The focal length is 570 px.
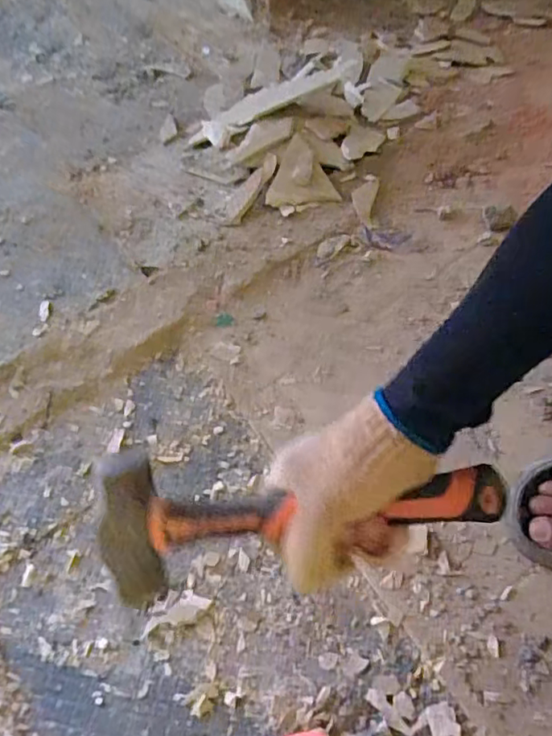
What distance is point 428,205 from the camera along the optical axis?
81.7cm

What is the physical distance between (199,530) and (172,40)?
1043 millimetres

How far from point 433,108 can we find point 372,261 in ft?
1.096

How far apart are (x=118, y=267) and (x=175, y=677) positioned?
517mm

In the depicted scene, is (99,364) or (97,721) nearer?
(97,721)

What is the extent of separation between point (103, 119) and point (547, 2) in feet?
2.952

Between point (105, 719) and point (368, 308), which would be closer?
point (105, 719)

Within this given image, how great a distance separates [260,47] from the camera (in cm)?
104.3

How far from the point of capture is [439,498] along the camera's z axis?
0.383 meters

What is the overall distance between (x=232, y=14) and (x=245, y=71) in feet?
0.659

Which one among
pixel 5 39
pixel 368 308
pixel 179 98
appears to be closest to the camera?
pixel 368 308

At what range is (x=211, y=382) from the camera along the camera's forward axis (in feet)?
2.318

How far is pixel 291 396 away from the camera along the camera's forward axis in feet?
2.223

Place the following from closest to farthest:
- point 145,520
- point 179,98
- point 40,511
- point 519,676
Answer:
point 145,520 < point 519,676 < point 40,511 < point 179,98

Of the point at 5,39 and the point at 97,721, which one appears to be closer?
the point at 97,721

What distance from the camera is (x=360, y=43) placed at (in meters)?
1.013

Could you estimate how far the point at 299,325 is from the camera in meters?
0.723

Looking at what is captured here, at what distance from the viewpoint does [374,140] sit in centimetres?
86.6

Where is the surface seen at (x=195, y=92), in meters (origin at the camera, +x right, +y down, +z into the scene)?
(-0.144, -0.500, 0.995)

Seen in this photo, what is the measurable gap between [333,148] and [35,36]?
29.43 inches

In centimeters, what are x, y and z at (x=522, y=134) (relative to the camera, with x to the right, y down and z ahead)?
(39.7, -37.6, 86.8)

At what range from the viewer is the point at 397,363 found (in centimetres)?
67.9

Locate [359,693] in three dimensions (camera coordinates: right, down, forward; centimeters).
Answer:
(7.6, 28.9, 52.3)
